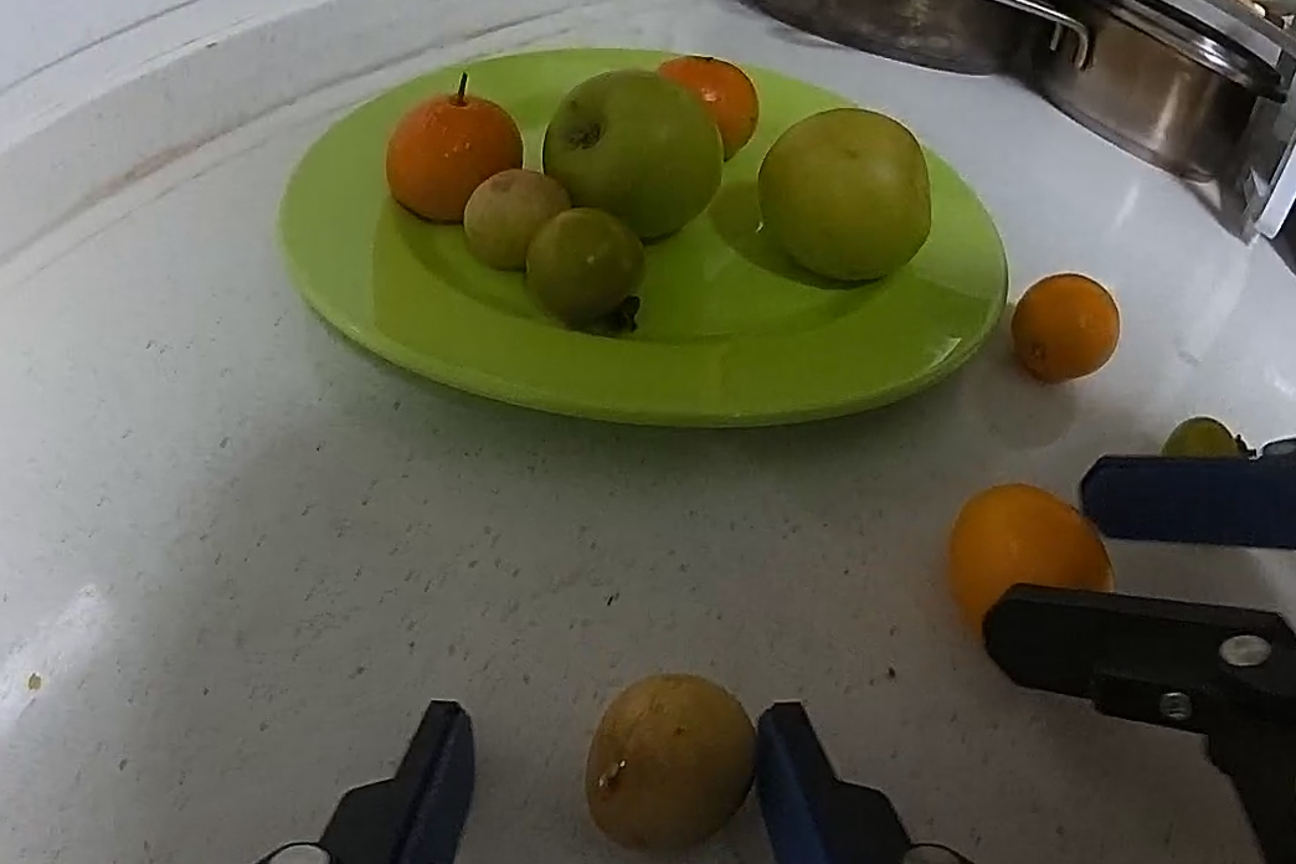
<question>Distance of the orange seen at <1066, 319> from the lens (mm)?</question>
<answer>179mm</answer>
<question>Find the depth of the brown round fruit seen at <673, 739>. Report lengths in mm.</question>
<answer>107mm</answer>
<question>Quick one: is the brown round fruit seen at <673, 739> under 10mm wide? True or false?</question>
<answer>False</answer>
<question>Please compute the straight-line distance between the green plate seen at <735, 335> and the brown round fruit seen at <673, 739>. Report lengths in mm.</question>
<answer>114mm</answer>
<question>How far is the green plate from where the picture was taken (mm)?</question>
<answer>187mm</answer>
